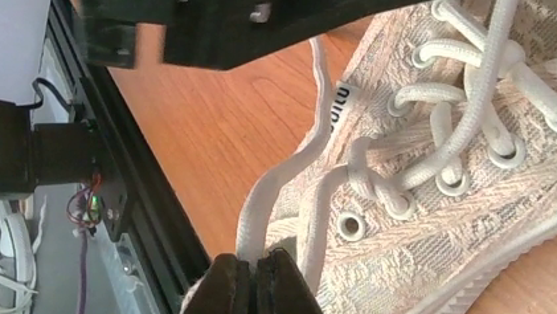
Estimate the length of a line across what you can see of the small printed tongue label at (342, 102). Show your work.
Real span ≈ 1.5 cm
Edges: (334, 129), (348, 85)
Span in the image = sqrt((348 - 334)^2 + (129 - 85)^2) = 46 px
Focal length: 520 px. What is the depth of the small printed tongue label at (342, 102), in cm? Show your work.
Distance from the camera = focal length * real span / span in the image = 520 * 1.5 / 46 = 17.0 cm
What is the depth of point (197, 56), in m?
0.126
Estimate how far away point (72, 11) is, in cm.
66.0
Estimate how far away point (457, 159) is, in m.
0.133
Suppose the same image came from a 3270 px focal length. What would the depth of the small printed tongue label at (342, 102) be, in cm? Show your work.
Distance from the camera = focal length * real span / span in the image = 3270 * 1.5 / 46 = 106.6 cm
